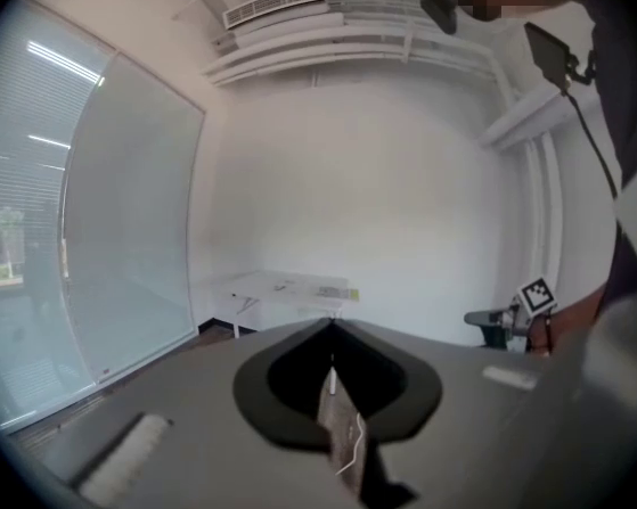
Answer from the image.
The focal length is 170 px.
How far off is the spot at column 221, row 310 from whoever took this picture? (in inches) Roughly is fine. The spot at column 221, row 310 sits 65 inches from the camera.
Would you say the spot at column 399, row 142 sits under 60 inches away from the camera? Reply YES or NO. YES
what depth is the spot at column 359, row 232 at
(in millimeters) The depth of the spot at column 359, row 232 is 1230 millimeters.
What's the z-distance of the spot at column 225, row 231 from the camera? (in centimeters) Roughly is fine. Seen from the camera, the spot at column 225, row 231 lies at a depth of 153 centimeters.
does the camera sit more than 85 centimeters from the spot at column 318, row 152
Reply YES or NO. YES
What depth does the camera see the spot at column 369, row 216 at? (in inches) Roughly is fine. The spot at column 369, row 216 is at a depth of 47 inches.
